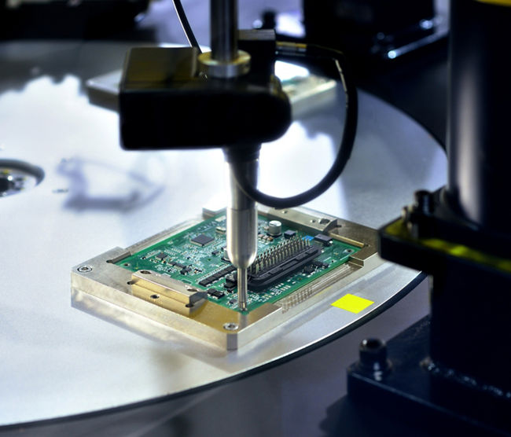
- Can you estimate how wide the metal pin at x=242, y=289 actually is (m)?
- Somewhere near 0.005 metres.
- Sanity check: how long is the metal pin at x=242, y=289 really (m)?
- Somewhere around 0.023 metres.
- What's the camera's distance to the black plastic housing at x=198, y=102 (m)?
- 0.694 metres.
- depth of the black cable at x=344, y=138
Use m.
- Its depth is about 0.744 metres.
